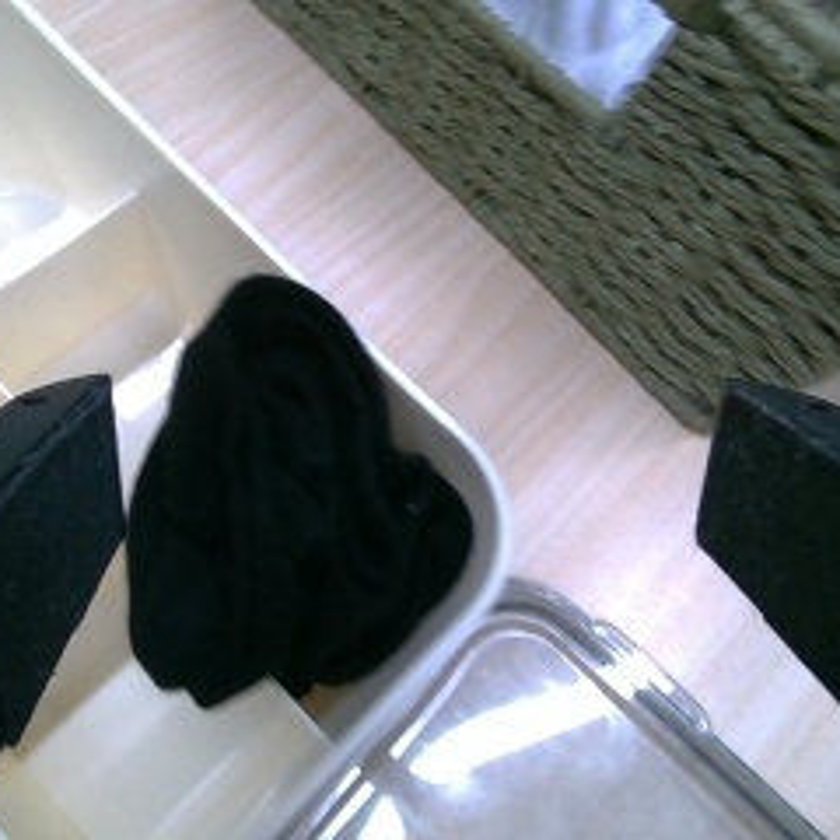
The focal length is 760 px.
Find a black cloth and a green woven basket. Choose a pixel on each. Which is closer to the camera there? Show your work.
Black cloth: at (302, 530), depth ≈ 14.4 cm
Green woven basket: at (831, 190), depth ≈ 16.5 cm
Comparison: 14.4 < 16.5
Closer to the camera: black cloth
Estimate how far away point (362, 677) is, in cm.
15.8
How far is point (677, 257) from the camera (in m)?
0.21
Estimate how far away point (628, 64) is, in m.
0.24
